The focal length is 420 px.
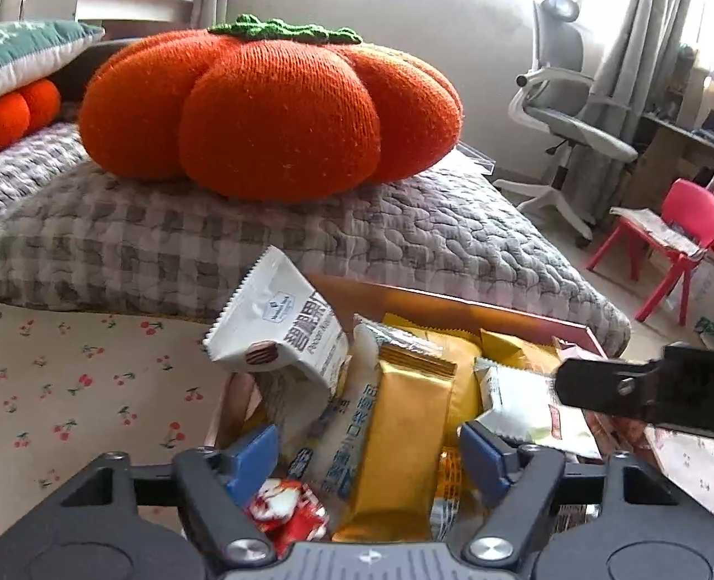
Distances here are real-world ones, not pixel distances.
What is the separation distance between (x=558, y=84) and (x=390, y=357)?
1.824 meters

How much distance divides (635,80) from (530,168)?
832 mm

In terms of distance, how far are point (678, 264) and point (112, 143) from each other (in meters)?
1.474

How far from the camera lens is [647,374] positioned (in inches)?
3.72

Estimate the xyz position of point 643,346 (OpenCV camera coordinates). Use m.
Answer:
(0.867, 0.151, 1.023)

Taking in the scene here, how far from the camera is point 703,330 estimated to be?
118.8 cm

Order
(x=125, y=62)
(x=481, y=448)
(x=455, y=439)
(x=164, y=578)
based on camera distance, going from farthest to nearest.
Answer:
1. (x=125, y=62)
2. (x=455, y=439)
3. (x=481, y=448)
4. (x=164, y=578)

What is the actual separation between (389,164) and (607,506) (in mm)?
286

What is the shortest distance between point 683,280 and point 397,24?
1.696 m

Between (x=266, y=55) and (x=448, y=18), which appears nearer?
(x=266, y=55)

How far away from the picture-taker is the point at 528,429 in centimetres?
16.6

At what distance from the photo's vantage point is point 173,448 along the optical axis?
0.651 ft

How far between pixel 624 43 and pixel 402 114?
208.3 centimetres

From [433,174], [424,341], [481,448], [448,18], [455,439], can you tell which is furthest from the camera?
[448,18]

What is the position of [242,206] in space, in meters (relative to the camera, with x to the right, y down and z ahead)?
(-0.087, -0.065, 0.303)

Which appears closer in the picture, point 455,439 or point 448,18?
point 455,439

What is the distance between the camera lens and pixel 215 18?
151.2cm

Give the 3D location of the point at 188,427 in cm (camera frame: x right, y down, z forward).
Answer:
(-9.6, 7.6, 21.2)

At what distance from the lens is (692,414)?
0.077 m

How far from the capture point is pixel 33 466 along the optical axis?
0.529 feet

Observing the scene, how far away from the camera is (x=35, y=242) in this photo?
248 millimetres

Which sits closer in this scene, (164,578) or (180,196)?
(164,578)

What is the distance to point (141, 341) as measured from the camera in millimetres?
255
